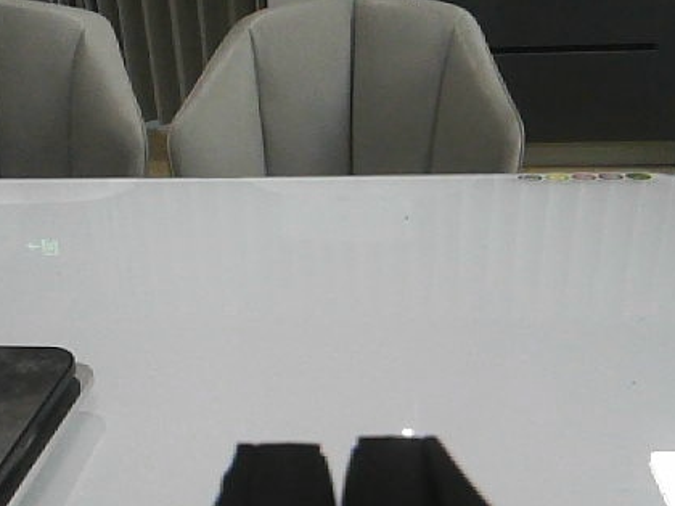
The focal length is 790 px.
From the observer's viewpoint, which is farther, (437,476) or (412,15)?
(412,15)

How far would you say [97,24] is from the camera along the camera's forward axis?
3.912ft

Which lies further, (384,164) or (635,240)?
(384,164)

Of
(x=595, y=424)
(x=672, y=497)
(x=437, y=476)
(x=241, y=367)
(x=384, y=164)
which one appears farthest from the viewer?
(x=384, y=164)

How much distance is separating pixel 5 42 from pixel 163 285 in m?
0.769

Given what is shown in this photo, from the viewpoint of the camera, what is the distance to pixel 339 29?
1.221 metres

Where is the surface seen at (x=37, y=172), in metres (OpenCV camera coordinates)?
(-0.468, -0.125, 1.236)

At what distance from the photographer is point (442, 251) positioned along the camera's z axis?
704mm

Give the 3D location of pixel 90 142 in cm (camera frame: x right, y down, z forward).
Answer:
(-36.3, -16.3, 116.8)

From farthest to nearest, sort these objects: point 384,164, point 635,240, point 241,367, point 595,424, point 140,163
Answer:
point 384,164, point 140,163, point 635,240, point 241,367, point 595,424

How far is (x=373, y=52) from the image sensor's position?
3.959 feet

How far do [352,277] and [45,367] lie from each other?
0.279 m

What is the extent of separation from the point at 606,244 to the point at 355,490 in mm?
652

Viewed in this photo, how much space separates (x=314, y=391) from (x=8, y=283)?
11.94 inches

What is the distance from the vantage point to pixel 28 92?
1.215 metres

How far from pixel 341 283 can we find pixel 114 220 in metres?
0.270

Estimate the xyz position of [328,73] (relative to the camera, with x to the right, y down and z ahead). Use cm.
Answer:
(-1.4, -27.4, 121.8)

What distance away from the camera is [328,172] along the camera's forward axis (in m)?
1.239

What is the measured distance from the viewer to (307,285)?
2.094 feet

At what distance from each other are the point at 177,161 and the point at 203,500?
0.795m

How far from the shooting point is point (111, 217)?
79.2 centimetres

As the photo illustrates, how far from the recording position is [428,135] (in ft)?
3.873

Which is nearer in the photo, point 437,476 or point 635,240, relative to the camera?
point 437,476
